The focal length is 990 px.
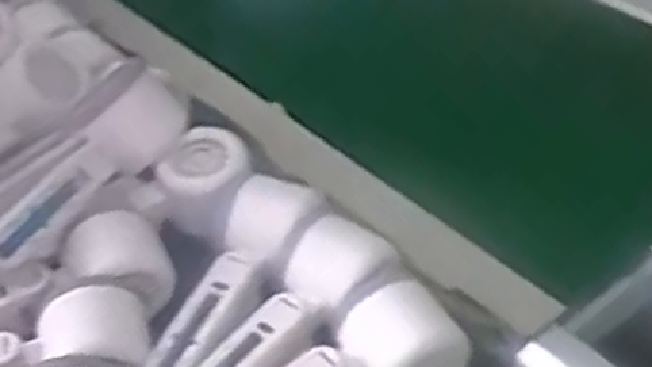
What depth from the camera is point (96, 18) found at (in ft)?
2.467

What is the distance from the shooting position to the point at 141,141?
0.585 metres

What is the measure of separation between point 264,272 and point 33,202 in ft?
0.438

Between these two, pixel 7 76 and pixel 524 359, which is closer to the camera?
pixel 524 359

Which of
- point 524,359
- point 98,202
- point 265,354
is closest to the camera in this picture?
point 524,359

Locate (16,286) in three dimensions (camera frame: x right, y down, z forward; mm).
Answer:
(-168, 56, 534)

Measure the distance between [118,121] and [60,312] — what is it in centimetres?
12.1

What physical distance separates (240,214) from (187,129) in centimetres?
8.1

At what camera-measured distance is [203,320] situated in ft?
1.708

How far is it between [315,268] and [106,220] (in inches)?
4.83

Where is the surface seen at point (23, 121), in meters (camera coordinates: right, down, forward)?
(-0.184, -0.038, 0.599)

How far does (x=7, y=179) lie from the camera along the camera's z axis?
580 mm

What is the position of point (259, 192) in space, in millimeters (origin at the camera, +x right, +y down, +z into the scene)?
(-39, 5, 569)

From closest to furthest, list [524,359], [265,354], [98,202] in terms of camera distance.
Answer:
1. [524,359]
2. [265,354]
3. [98,202]

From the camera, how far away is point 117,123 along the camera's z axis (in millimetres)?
575

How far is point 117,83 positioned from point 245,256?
5.20 inches

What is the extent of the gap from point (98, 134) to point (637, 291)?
0.315 metres

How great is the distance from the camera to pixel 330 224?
1.801ft

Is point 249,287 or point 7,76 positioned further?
point 7,76

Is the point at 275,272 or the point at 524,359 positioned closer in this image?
the point at 524,359

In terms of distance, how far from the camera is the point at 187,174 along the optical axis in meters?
0.592

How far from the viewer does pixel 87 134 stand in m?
0.573

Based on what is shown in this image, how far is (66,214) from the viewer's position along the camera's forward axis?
54.7 centimetres
